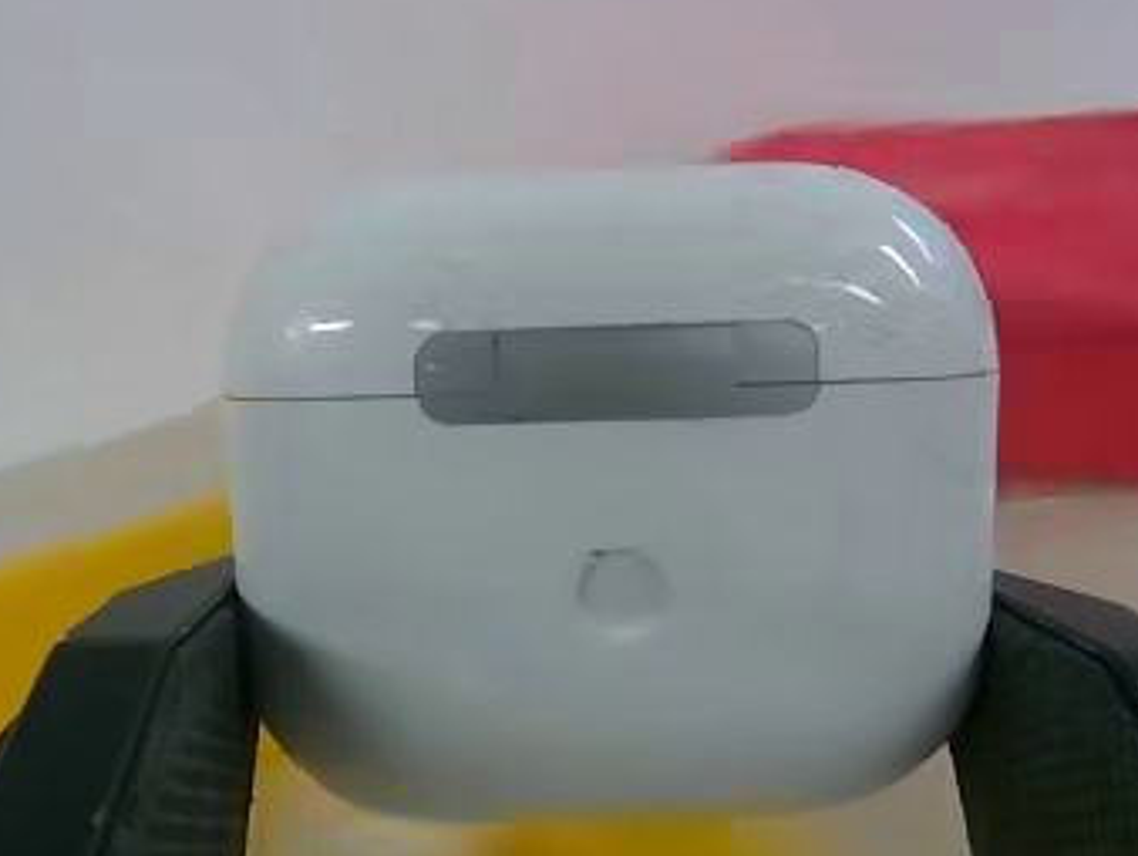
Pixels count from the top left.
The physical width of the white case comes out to 51 mm.
